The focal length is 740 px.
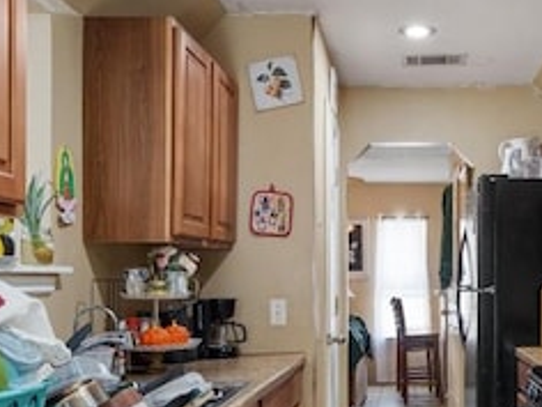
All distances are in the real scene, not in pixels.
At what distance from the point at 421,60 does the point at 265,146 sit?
1215mm

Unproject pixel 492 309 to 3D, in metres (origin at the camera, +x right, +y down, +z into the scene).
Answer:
(1.09, 0.52, 3.51)

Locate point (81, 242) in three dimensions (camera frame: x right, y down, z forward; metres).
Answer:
(-0.65, 0.15, 2.81)

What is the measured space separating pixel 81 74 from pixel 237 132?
0.86 m

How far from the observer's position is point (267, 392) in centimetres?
249

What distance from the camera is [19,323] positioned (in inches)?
66.3

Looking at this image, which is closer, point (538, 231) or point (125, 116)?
point (125, 116)

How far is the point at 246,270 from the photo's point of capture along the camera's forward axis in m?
3.49

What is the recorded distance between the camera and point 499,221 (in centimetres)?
351

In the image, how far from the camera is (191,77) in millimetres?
3008

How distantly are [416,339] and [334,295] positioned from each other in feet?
11.9

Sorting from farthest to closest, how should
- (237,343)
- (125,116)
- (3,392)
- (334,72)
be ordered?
(334,72) → (237,343) → (125,116) → (3,392)

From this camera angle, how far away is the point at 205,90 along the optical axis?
316cm

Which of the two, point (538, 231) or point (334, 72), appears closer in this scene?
point (538, 231)

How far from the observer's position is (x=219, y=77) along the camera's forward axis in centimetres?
333

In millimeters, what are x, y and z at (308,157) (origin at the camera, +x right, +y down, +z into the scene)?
(187, -204, 3482)

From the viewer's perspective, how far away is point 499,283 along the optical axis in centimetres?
349

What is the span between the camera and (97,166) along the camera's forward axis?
283cm

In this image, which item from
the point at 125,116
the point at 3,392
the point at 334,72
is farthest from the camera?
the point at 334,72

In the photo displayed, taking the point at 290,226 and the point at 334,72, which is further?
the point at 334,72

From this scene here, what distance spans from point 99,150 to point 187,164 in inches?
12.0

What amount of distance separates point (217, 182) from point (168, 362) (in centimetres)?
77

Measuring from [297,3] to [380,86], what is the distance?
141 centimetres
